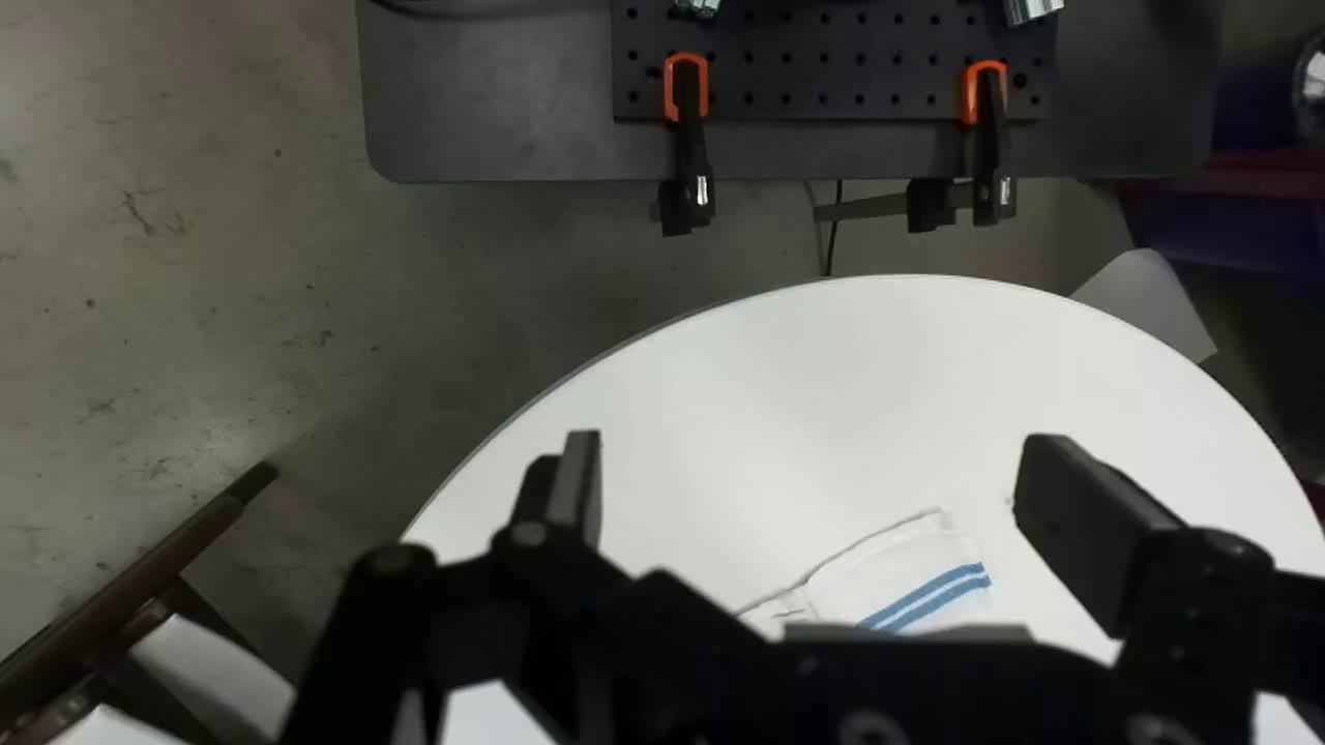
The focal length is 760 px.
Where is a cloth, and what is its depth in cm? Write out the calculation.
Position in the image: (904, 583)
Endpoints: (755, 602), (980, 561)
Size in pixels = sqrt((980 - 755)^2 + (602 - 561)^2) = 229 px
Physical size: about 18.4 cm
Depth = focal length * physical size / size in pixels = 760 * 18.4 / 229 = 61.1 cm
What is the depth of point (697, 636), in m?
0.087
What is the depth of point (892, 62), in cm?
52.5
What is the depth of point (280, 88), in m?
1.162
